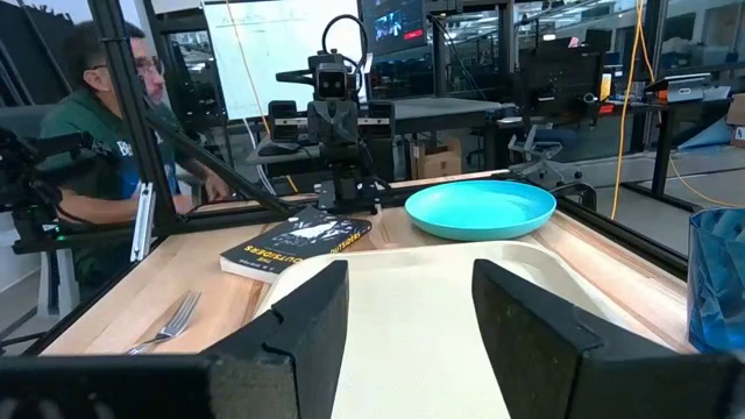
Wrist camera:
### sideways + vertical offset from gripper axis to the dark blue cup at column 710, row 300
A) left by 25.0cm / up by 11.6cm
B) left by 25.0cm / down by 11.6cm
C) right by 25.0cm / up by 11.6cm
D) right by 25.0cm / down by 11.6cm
D

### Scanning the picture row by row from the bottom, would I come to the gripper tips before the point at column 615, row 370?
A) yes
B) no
B

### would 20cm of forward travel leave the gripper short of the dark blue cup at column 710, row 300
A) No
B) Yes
A

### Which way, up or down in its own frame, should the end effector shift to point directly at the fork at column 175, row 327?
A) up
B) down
B

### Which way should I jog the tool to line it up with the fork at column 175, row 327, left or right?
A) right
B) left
B

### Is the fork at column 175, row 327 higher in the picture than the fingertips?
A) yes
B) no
B

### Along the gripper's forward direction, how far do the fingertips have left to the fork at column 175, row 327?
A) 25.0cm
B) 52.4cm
A

